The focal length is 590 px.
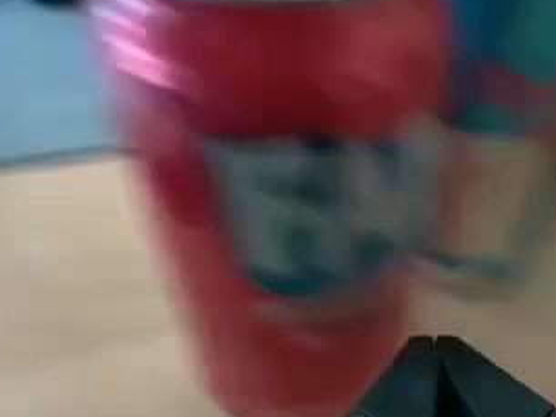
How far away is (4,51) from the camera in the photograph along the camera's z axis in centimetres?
221.4

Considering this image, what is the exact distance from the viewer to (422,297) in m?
0.195

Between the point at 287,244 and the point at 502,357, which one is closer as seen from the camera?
the point at 287,244

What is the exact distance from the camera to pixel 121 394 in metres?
0.181

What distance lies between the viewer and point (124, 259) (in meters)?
0.222

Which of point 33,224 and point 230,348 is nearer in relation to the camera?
point 230,348

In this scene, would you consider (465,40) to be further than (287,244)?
Yes

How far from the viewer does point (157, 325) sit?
0.199m

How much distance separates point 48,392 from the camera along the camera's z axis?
0.604 ft

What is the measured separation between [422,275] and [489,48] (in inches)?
3.30

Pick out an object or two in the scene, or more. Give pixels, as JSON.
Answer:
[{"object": "red can", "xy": [272, 184]}]

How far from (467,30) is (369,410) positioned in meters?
0.099

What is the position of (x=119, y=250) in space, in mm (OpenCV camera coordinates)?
(-56, 16, 226)

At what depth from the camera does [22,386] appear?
18.6cm

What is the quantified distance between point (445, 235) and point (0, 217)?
16.9 cm

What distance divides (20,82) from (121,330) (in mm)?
2037

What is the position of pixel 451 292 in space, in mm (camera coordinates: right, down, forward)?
(59, 28, 194)

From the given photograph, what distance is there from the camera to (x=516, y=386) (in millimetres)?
77
